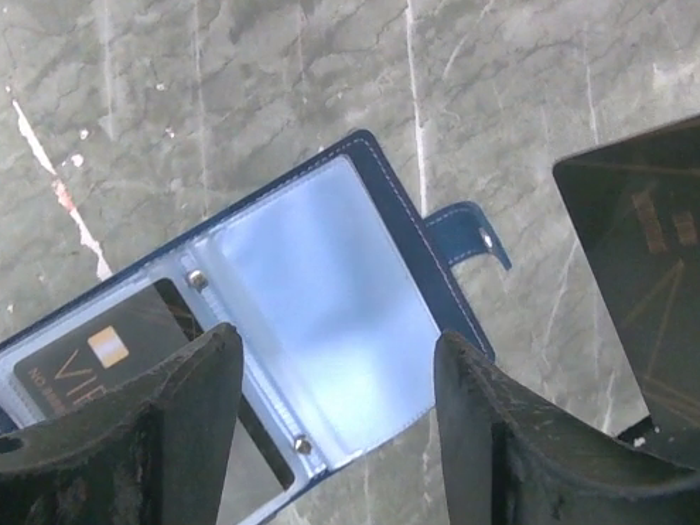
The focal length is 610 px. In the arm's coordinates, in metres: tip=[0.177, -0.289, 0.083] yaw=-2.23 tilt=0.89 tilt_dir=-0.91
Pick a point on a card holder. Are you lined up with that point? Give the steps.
Card holder: at (316, 266)
Spot straight below the gripper: (289, 312)
Gap right in the picture ≈ 0.009 m
Gap up in the picture ≈ 0.016 m
Picture right, in the arm's axes = (cos(yaw), sin(yaw)) = (cos(-2.23), sin(-2.23)) = (-0.612, -0.790)
Picture up, in the arm's axes = (-sin(yaw), cos(yaw)) = (0.790, -0.612)
Move = gap right · picture right + gap up · picture up = 0.009 · (-0.612, -0.790) + 0.016 · (0.790, -0.612) = (0.007, -0.017) m
New position = tip + move = (0.177, -0.289) + (0.007, -0.017) = (0.184, -0.306) m
Distance to move = √(0.007² + (-0.017)²) = 0.018 m
Lined up (within 0.02 m)? 0.018 < 0.02, so yes
